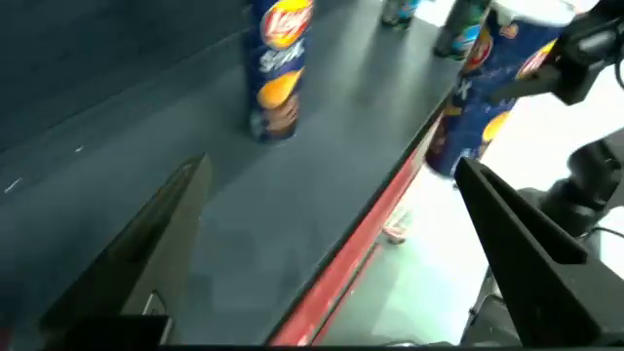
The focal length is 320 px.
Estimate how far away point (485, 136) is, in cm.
38.9
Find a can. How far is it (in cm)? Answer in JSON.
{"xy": [276, 40], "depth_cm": 29.6}
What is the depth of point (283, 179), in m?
0.376
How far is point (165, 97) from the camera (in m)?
0.419
